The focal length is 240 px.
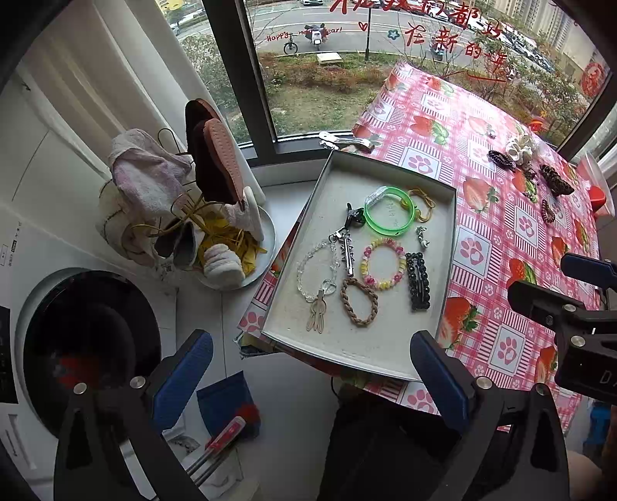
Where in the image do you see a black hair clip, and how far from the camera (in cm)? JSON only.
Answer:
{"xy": [417, 281], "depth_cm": 30.2}

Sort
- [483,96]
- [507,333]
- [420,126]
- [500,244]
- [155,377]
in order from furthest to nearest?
[483,96]
[420,126]
[500,244]
[507,333]
[155,377]

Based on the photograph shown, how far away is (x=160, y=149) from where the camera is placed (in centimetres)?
41.3

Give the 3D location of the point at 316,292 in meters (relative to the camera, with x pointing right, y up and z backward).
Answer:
(0.007, -0.039, -0.312)

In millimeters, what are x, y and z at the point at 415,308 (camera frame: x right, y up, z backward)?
(139, -61, -293)

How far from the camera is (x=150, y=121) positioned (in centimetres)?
43.9

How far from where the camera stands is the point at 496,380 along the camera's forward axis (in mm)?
254

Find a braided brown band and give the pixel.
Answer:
(358, 301)

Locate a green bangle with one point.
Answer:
[389, 210]

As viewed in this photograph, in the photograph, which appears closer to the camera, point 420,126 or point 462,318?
point 462,318

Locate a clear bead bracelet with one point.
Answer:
(317,269)

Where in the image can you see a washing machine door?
(89, 338)

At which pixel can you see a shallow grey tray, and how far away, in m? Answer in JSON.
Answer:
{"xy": [385, 357], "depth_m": 0.282}

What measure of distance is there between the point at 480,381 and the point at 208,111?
643mm

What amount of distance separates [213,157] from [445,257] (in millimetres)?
455

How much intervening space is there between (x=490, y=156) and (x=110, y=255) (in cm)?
97.4

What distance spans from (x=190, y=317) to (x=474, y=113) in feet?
3.902

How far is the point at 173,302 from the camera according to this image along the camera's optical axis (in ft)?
2.782

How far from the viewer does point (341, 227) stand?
1.102ft

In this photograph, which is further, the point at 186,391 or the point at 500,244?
the point at 500,244

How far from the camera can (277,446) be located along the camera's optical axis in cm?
70.0

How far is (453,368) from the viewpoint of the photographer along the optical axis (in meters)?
0.073

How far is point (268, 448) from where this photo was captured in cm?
69.7
